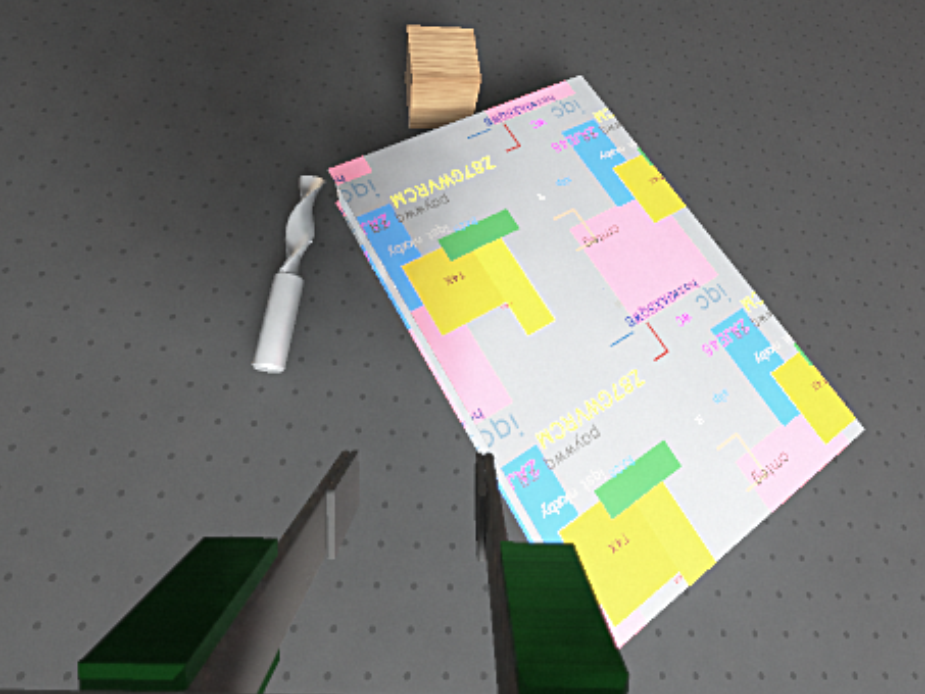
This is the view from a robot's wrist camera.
Horizontal alignment with the drill bit at pixel [286, 284] requires moving which way, left or right? Format: JSON
Answer:
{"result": "left"}
Horizontal alignment with the book at pixel [593, 341] requires moving which way, left or right? Format: JSON
Answer:
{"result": "right"}
Horizontal alignment with the surface at [476, 670] requires moving which way, left or right? Format: JSON
Answer:
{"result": "right"}
Horizontal alignment with the surface at [670, 456] requires moving which way, left or right? Format: JSON
Answer:
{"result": "right"}
Horizontal alignment with the surface at [648, 119] requires moving which way, left or right? Format: JSON
Answer:
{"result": "right"}
Lateral shift needed to align the end effector with the block at pixel [440, 76]? Answer in centimetres. Format: JSON Positive means left.
Answer:
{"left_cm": -0.2}
